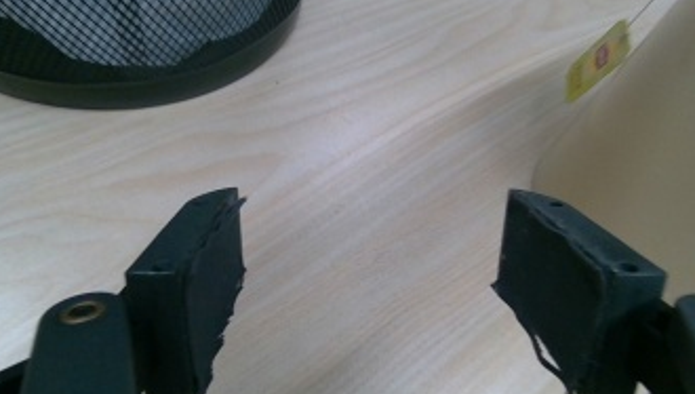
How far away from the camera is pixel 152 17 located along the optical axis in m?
0.17

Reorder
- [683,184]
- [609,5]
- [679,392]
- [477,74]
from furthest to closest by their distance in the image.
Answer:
[609,5] → [477,74] → [683,184] → [679,392]

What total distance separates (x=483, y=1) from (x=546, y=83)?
0.07 meters

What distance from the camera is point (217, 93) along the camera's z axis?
8.17 inches

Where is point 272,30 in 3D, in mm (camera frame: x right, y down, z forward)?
(-35, -78, 213)

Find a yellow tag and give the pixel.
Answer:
[597,57]

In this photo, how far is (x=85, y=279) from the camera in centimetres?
15.2

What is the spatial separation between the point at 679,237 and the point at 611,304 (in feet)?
0.33

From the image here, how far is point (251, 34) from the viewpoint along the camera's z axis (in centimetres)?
20.6

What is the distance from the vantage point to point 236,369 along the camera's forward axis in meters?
0.15

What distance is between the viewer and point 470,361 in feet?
0.55

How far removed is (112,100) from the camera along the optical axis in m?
0.19

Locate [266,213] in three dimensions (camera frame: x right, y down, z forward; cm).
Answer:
(-3.2, 0.7, 18.1)

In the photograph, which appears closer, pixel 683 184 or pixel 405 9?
pixel 683 184

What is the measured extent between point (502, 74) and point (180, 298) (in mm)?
239

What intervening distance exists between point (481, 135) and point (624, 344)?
0.17 metres

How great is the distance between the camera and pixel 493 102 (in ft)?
0.80

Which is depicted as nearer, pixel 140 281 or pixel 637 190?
pixel 140 281
